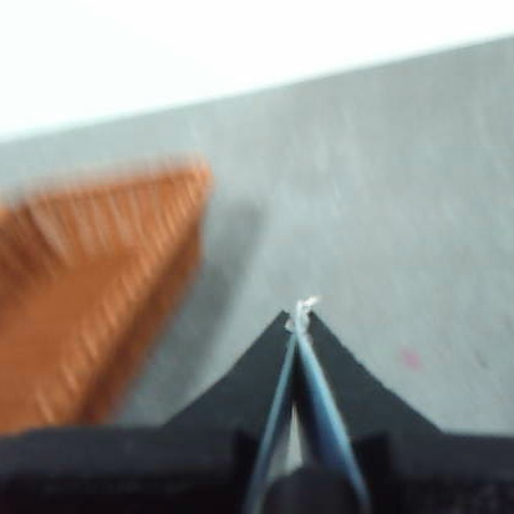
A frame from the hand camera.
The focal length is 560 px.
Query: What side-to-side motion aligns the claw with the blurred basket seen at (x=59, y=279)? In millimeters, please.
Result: left: 203
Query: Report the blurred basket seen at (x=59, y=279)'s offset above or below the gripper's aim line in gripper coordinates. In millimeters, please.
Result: down: 149
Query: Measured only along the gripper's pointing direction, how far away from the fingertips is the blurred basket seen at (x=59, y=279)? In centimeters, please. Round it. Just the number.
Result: 30
